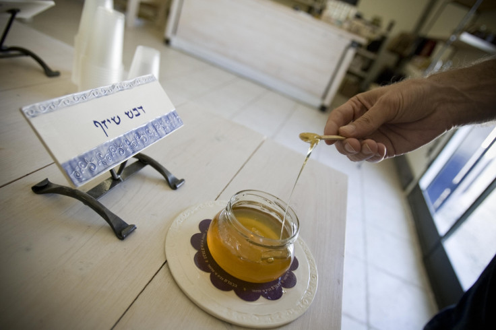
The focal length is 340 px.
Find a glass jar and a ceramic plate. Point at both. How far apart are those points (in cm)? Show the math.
Glass jar: at (253, 236), depth ≈ 38.6 cm
Ceramic plate: at (230, 299), depth ≈ 38.9 cm
Gap across the image ≈ 7.8 cm
Depth gap = 38.9 - 38.6 = 0.3 cm
Distance = sqrt(gap across the image^2 + depth gap^2) = sqrt(7.8^2 + 0.3^2) = 7.8 cm
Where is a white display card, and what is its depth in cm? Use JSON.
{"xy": [103, 126], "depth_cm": 40.8}
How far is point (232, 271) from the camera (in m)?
0.40
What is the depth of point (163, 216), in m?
0.48
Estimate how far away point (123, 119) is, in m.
0.43
